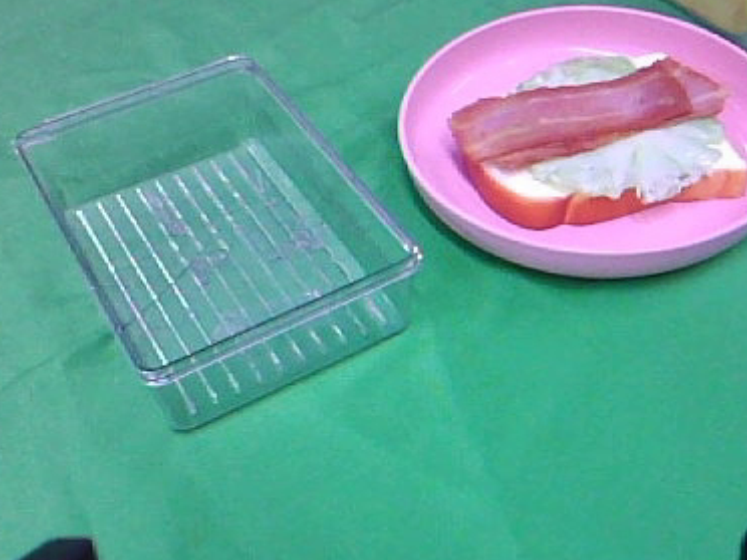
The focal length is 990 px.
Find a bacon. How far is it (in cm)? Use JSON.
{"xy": [521, 129], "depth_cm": 51.7}
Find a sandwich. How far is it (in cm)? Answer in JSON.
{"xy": [605, 135], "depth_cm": 51.7}
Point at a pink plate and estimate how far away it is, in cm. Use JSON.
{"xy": [484, 63], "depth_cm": 58.4}
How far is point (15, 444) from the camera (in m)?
0.439
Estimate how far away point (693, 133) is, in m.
0.522
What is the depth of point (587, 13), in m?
0.589
